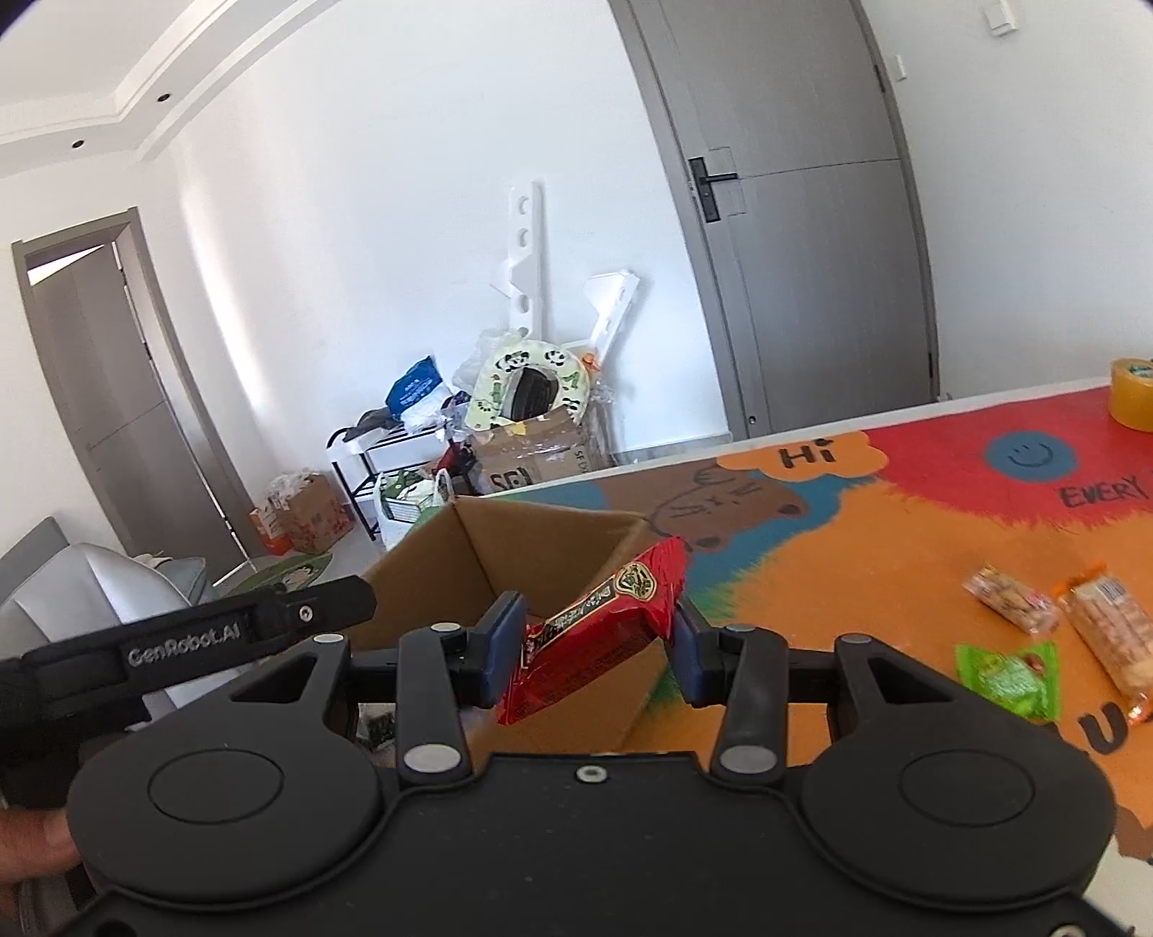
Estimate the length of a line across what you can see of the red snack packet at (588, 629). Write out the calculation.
True size: about 1.8 cm
Edge pixels: (572, 604), (612, 667)
Size in the image = sqrt((612 - 572)^2 + (667 - 604)^2) = 75 px
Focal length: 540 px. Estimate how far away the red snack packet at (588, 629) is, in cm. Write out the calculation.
Distance from the camera = focal length * true size / size in the image = 540 * 1.8 / 75 = 13.0 cm
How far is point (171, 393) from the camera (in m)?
2.091
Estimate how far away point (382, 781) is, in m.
0.052
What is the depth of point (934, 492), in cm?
36.9
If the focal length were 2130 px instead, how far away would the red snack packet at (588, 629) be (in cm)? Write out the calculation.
Distance from the camera = focal length * true size / size in the image = 2130 * 1.8 / 75 = 51.1 cm
